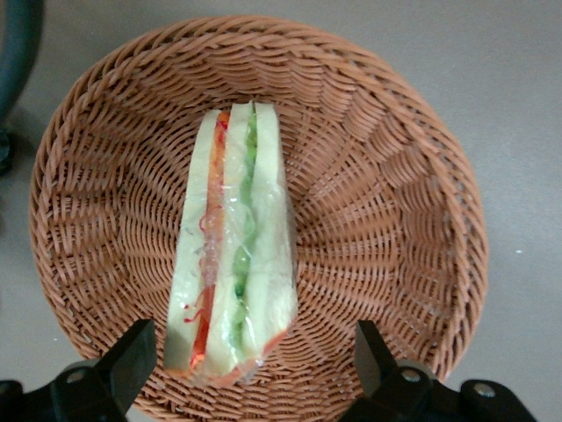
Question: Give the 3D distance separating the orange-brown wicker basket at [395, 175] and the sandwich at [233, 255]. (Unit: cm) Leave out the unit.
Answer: 12

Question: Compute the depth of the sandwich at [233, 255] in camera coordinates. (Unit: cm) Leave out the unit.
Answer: 16

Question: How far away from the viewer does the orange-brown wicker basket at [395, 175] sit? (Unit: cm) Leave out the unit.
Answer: 21

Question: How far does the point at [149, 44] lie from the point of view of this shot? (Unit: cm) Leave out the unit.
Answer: 19

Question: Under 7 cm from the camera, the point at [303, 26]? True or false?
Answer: false

